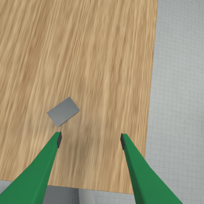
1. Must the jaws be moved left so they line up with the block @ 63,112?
Yep.
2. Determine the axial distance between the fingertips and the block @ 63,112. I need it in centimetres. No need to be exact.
Roughly 13 centimetres.
